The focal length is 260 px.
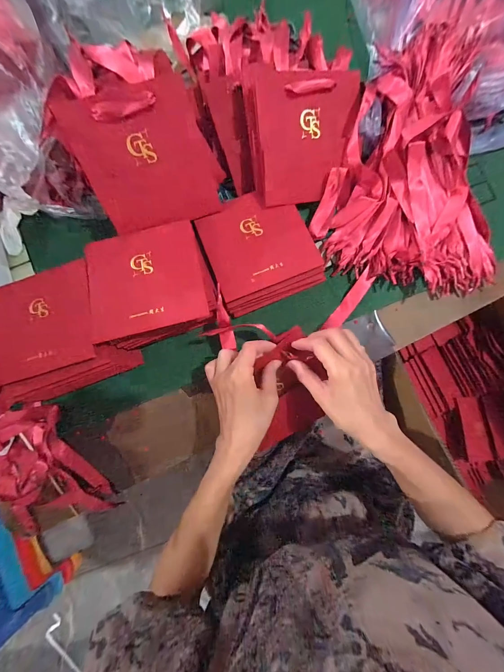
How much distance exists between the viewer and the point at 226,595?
0.388 meters

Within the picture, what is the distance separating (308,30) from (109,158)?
0.288 metres

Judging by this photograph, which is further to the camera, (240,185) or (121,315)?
(240,185)

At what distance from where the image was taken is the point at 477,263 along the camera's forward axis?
34.7 centimetres

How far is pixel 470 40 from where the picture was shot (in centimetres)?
34.2

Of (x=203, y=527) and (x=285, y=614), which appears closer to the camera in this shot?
(x=285, y=614)

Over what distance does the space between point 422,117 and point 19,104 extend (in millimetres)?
452

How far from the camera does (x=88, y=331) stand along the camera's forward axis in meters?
0.314

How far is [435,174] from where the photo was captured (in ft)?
1.129

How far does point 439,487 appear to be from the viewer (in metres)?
0.306

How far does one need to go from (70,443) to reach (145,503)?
63.7 centimetres

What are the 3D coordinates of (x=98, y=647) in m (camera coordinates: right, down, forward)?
(-0.143, 0.291, 0.245)

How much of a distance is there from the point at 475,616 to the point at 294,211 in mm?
446

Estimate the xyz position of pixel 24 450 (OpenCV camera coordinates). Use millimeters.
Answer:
(-334, 168, 386)

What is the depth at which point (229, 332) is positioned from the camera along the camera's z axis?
352 millimetres

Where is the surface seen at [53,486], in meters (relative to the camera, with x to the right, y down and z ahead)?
(-0.290, 0.219, 0.384)

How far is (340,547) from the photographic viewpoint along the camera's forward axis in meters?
0.321

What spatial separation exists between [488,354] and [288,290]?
0.528 metres

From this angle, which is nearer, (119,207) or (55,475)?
(119,207)

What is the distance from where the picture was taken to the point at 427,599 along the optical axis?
23.3 cm

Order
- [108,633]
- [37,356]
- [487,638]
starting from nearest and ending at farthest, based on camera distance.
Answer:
[487,638] → [108,633] → [37,356]

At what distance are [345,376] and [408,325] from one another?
165 millimetres

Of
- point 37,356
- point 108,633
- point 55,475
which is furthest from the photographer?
point 55,475
